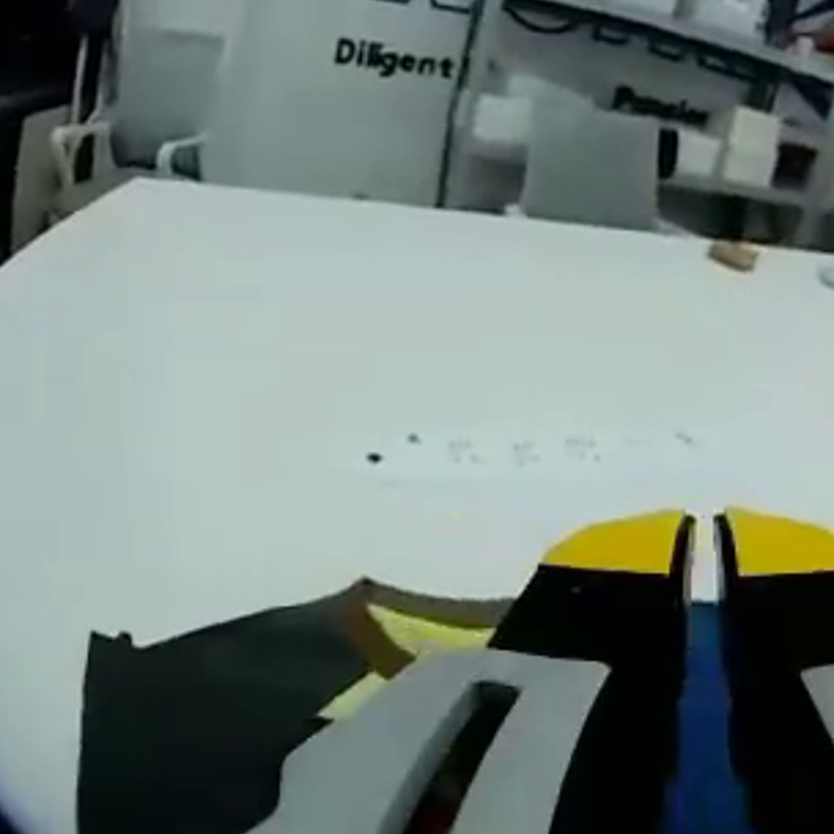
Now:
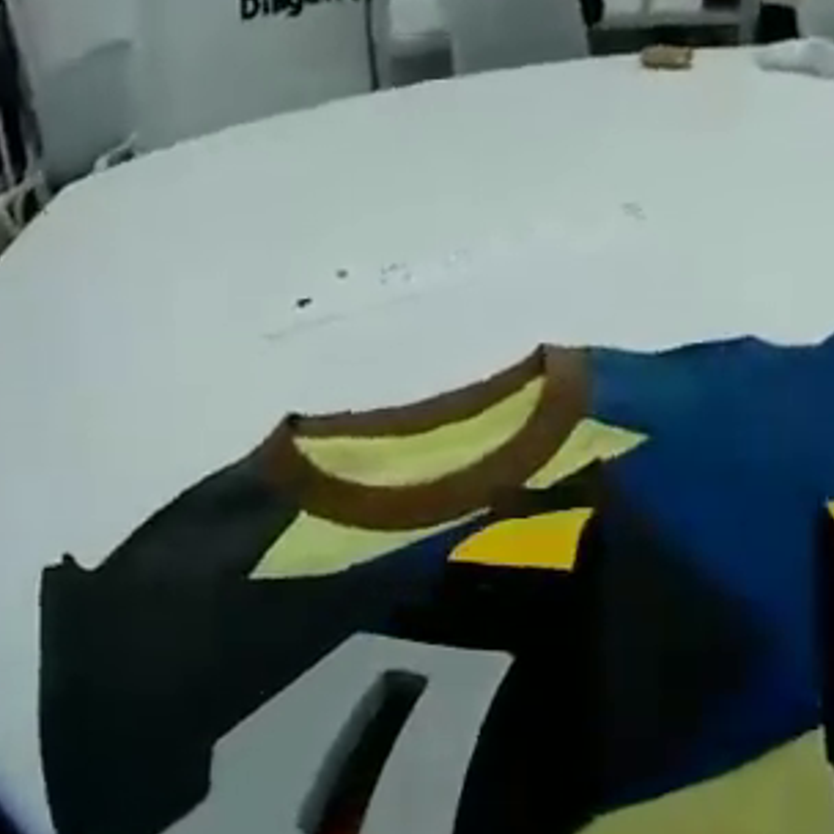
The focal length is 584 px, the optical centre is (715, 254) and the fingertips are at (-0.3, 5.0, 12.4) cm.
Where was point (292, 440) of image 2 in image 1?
[365, 605]
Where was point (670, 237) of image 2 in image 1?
[717, 469]
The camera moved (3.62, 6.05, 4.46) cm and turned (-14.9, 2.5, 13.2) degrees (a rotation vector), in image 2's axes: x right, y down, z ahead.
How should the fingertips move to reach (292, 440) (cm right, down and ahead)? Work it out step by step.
In image 1: (365, 605)
Lens distortion: too large to triangulate
Depth by eye ≈ 17.6 cm
Right of the camera ≈ -16.6 cm
Down from the camera ≈ 7.3 cm
Offset = (right, down, depth) - fingertips = (-16.6, 7.3, 17.6) - (-0.3, 5.0, 12.4) = (-16.3, 2.3, 5.2) cm
Between the fingers? no
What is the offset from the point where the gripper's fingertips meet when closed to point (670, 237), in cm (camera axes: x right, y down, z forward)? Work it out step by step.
In image 1: (717, 469)
Lens distortion: too large to triangulate
Depth by eye ≈ 36.1 cm
Right of the camera = (x - centre x) * depth / focal length = (670 - 715) * 36.1 / 584 = -2.8 cm
Down from the camera = (y - centre y) * depth / focal length = (237 - 254) * 36.1 / 584 = -1.1 cm
Offset = (right, down, depth) - fingertips = (-2.8, -1.1, 36.1) - (-0.3, 5.0, 12.4) = (-2.5, -6.1, 23.7) cm
Between the fingers? no
